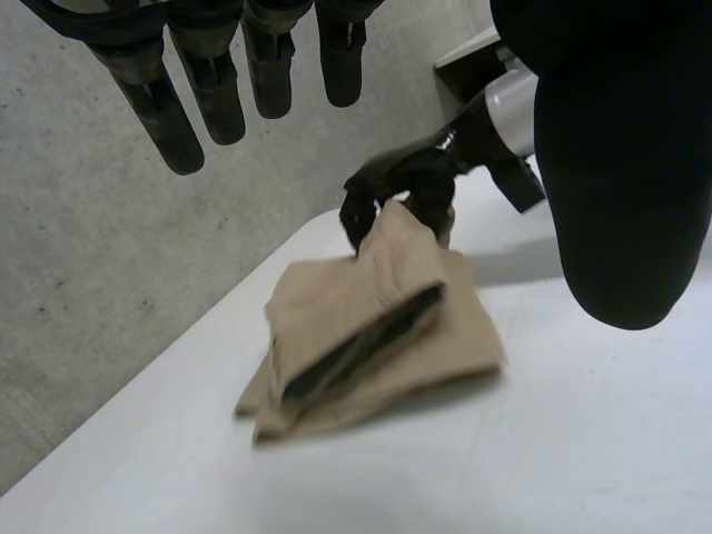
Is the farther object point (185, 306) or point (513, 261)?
point (185, 306)

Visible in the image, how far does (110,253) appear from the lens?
25.31 inches

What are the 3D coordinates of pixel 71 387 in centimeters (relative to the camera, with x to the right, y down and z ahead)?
(-38.2, 15.7, 58.0)

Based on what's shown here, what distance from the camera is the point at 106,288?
631 millimetres

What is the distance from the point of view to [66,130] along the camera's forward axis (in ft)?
2.017

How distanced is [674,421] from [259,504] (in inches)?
10.55

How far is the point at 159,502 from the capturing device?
36.6 centimetres

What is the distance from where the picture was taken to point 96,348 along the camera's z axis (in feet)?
2.001

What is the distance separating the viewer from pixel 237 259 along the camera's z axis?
2.699 ft

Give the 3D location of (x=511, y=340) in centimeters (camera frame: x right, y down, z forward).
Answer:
(12.1, 5.5, 34.2)

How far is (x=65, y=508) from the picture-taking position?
1.383 ft

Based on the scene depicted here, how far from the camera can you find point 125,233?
26.09 inches

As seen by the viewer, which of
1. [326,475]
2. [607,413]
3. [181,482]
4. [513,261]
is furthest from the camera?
[513,261]

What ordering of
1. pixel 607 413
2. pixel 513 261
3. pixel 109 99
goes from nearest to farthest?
1. pixel 607 413
2. pixel 513 261
3. pixel 109 99

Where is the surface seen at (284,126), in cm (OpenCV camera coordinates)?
(-16.2, -32.2, 97.0)

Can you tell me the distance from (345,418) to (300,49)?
0.968 m

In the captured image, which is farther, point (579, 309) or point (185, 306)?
point (185, 306)

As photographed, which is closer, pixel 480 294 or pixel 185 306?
pixel 480 294

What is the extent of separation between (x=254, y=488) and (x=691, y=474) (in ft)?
0.904

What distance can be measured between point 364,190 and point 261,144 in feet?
1.934

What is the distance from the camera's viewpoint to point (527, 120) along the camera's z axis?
332 millimetres

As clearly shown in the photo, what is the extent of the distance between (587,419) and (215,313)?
0.602 metres

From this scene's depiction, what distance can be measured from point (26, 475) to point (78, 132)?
46.1 cm
